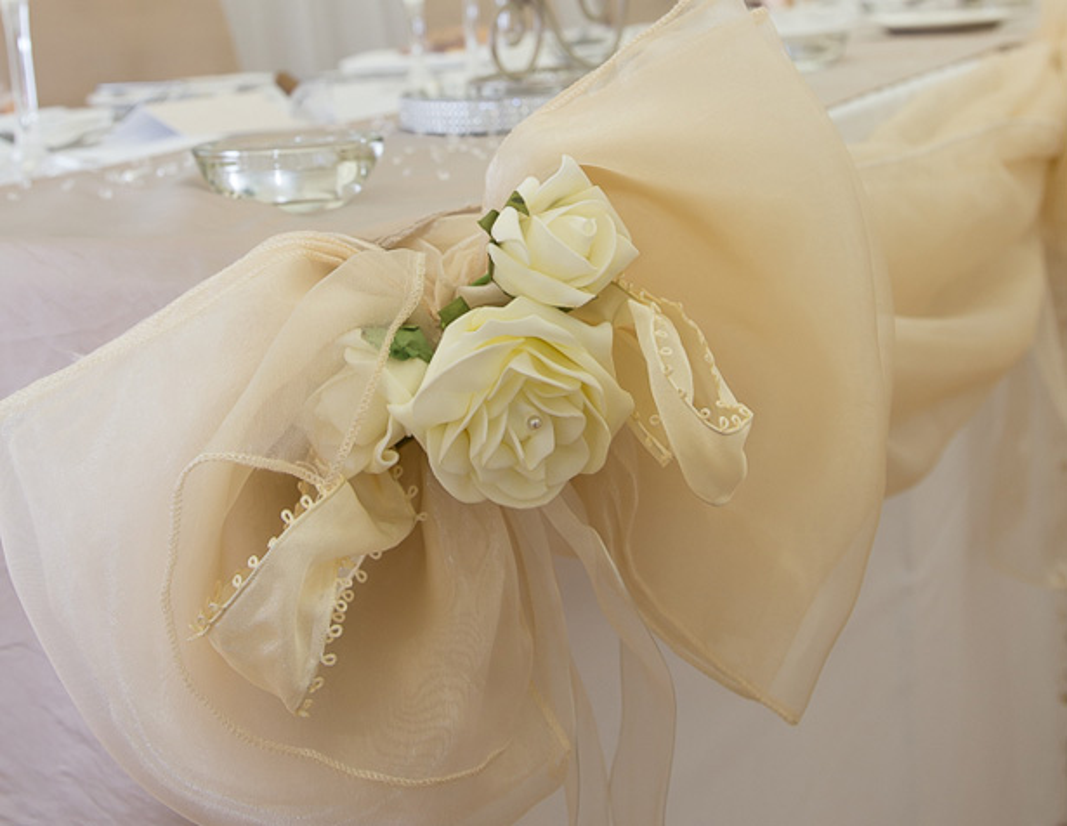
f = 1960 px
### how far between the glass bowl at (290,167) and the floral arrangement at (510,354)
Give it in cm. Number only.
31.2

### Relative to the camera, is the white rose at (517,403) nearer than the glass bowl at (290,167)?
yes

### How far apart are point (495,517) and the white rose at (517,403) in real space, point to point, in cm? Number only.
8.2

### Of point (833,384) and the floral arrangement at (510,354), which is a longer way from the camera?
point (833,384)

